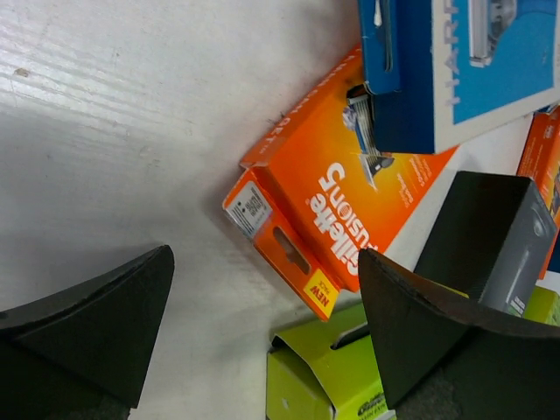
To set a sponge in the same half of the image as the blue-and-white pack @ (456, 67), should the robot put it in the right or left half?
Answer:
right
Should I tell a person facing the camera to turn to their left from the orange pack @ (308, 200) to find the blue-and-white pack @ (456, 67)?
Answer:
yes
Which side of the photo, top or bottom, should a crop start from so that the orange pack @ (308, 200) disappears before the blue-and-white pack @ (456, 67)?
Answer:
bottom
